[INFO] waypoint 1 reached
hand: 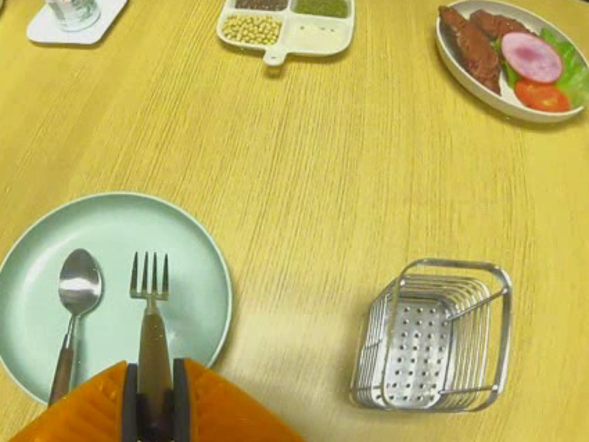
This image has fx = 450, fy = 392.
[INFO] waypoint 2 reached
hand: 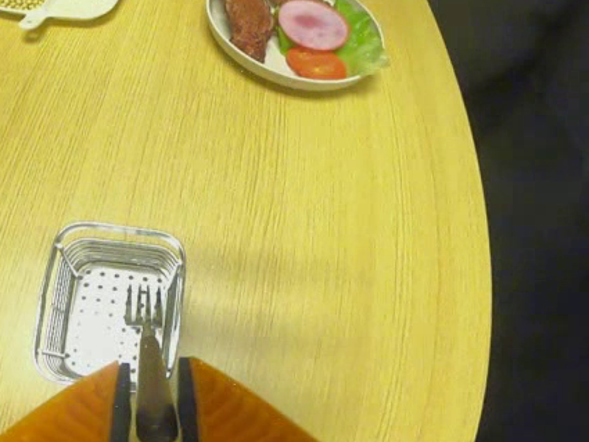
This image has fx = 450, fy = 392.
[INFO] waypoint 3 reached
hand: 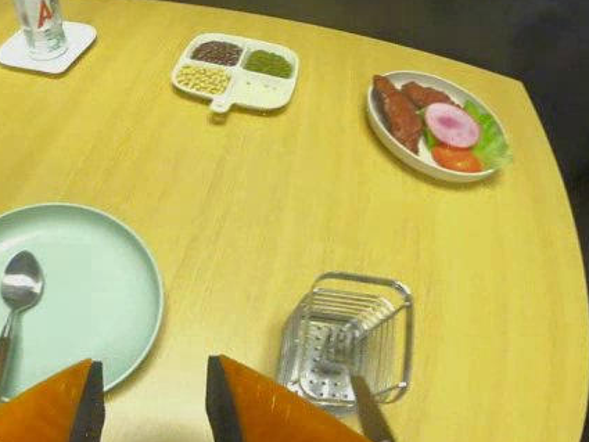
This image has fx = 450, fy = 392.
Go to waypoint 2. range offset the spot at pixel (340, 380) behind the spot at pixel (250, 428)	8.9 in.
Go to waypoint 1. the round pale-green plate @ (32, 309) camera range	12.7 in.
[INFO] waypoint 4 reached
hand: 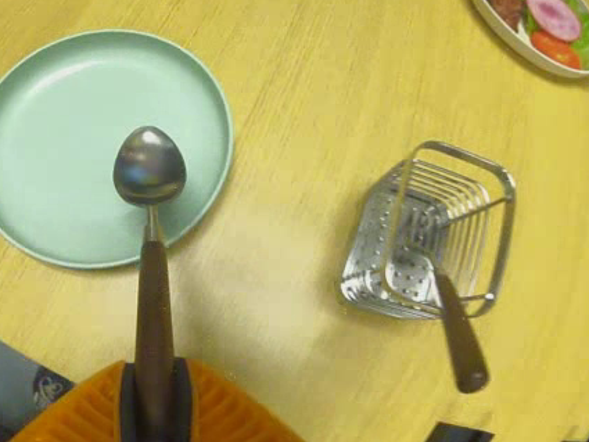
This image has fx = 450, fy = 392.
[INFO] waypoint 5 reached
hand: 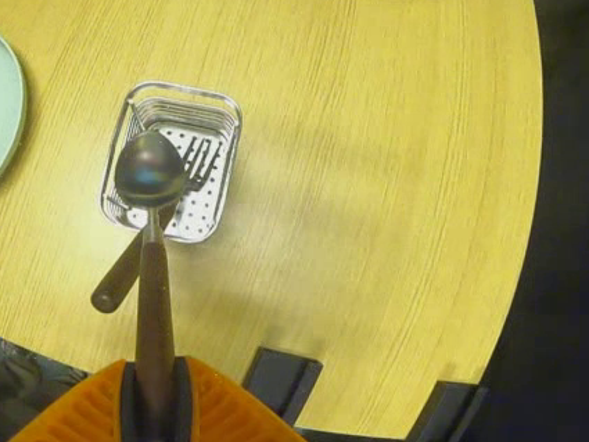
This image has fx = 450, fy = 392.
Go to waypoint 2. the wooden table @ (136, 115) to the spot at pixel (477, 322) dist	14.8 in.
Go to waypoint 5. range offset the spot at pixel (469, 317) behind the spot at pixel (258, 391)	2.1 in.
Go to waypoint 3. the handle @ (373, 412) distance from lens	9.2 in.
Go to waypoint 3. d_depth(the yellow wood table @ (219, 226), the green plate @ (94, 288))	2.9 in.
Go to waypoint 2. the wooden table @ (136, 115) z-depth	14.5 in.
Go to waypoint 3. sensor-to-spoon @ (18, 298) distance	12.5 in.
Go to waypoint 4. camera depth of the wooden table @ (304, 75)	14.3 in.
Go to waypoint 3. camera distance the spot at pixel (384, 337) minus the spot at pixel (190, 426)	2.9 in.
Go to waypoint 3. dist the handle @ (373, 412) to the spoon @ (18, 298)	11.3 in.
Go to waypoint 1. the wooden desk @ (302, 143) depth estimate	16.4 in.
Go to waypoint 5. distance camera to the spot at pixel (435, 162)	15.3 in.
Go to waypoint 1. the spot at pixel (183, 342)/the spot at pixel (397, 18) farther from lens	The spot at pixel (397, 18).
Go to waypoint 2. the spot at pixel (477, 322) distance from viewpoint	15.3 in.
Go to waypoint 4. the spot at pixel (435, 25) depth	16.0 in.
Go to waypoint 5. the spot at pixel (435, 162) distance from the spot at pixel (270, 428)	13.0 in.
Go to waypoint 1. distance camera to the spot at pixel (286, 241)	14.6 in.
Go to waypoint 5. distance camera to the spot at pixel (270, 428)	4.2 in.
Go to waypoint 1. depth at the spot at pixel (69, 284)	13.0 in.
